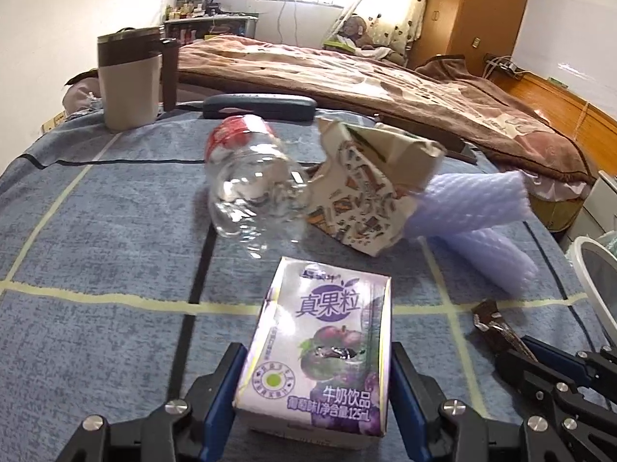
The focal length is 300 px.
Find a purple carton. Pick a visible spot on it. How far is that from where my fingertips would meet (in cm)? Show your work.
Where the fingertips would meet: pixel (313, 350), depth: about 13.1 cm
Purple carton: pixel (313, 379), depth: about 9.4 cm
Forward = object depth - fingertip depth = 9.4 - 13.1 = -3.7 cm
Right of the fingertips: about 0.0 cm
Down from the fingertips: about 0.0 cm
Total distance = sqrt(forward^2 + right^2 + down^2) = sqrt((-3.7)^2 + 0.0^2 + 0.0^2) = 3.7 cm
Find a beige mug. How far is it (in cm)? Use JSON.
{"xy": [132, 57], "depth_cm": 22.0}
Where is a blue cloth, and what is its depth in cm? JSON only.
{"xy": [62, 302], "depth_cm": 12.9}
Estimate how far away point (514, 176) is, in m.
0.150
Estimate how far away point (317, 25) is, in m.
1.970
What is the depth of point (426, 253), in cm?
21.1
